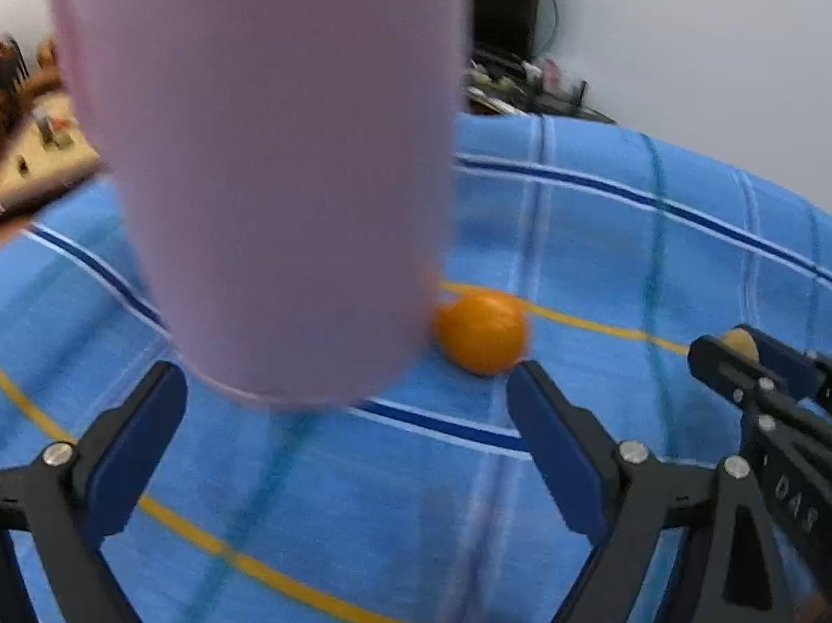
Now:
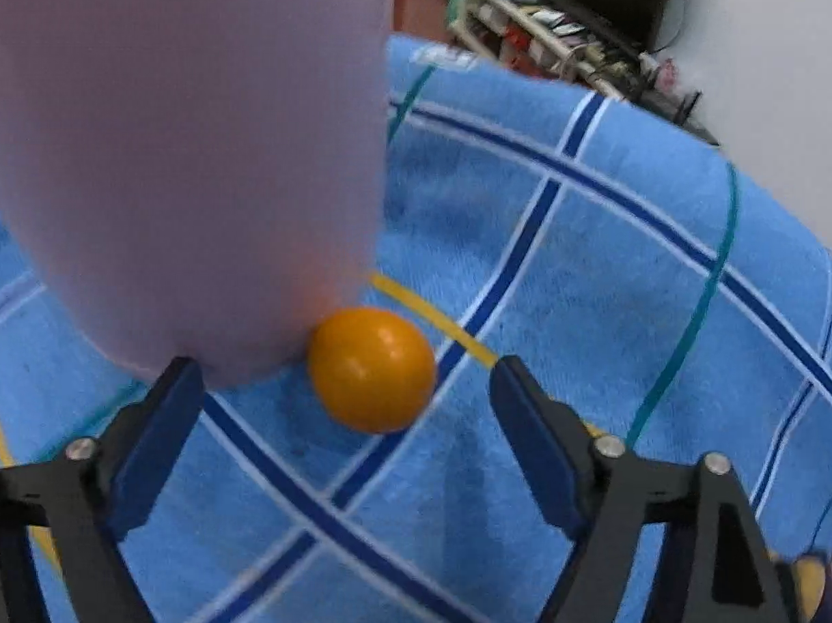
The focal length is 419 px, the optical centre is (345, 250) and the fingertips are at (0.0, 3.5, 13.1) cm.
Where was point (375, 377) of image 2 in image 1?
[498, 332]
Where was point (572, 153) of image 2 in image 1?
[540, 160]
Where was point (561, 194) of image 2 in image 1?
[544, 189]
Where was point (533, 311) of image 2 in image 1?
[552, 270]
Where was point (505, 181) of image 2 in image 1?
[501, 193]
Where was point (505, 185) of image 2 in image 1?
[503, 196]
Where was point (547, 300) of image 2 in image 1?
[559, 260]
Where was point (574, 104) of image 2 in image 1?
[528, 127]
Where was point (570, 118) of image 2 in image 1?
[529, 137]
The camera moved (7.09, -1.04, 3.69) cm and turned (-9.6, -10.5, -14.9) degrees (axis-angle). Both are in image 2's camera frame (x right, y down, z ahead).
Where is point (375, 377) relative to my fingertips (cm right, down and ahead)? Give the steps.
Match in image 1: (498, 332)
Lens distortion: small
With the camera's turn undone = (498, 332) rotated by (9.6, 10.5, 14.9) degrees = (566, 314)
Shift in x = 566 - 375 = 191 px
Pixels from centre = 566 - 345 = 221 px
Depth = (focal length * move right - pixels from centre * move ahead) / shift = (419 * 7.09 - 221 * 3.69) / 191 = (2970.71 - 815.49) / 191 = 2155.22 / 191 = 11.3 cm
Right of the camera ≈ 0.9 cm
Down from the camera ≈ 3.6 cm
Offset = (right, down, depth) - fingertips = (0.9, 3.6, 11.3) - (0.0, 3.5, 13.1) = (0.9, 0.1, -1.8) cm
Between the fingers? yes
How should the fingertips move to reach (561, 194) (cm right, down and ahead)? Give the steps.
Match in image 1: (544, 189)
Lens distortion: too large to triangulate
Estimated depth ≈ 13.9 cm
Right of the camera ≈ 8.0 cm
Down from the camera ≈ -2.1 cm
Offset = (right, down, depth) - fingertips = (8.0, -2.1, 13.9) - (0.0, 3.5, 13.1) = (8.0, -5.6, 0.8) cm
Between the fingers? no
